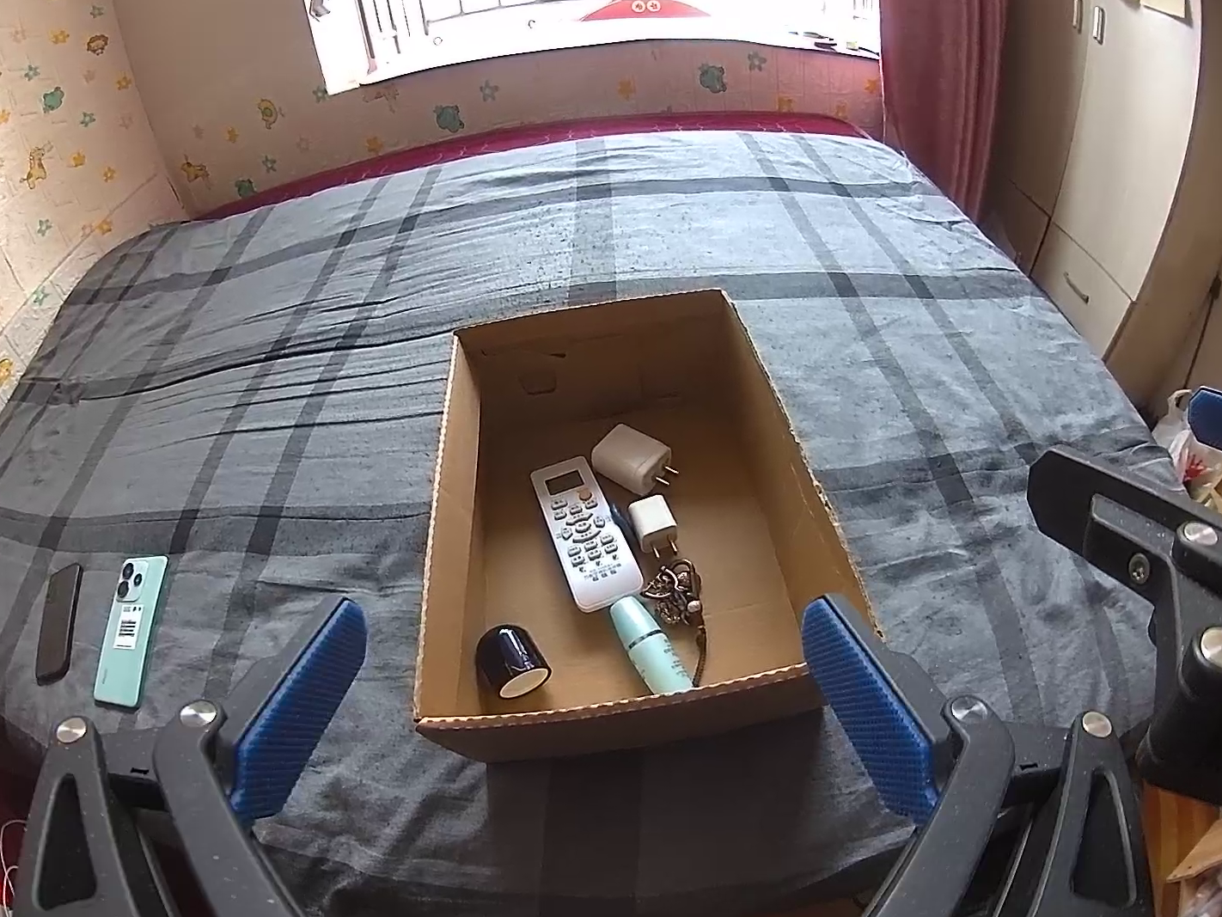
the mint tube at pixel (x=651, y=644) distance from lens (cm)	30.6
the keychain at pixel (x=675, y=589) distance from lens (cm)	34.1
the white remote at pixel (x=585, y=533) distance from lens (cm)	36.9
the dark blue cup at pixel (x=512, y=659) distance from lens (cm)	30.1
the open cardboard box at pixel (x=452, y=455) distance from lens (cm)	33.0
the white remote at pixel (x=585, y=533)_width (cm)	4.6
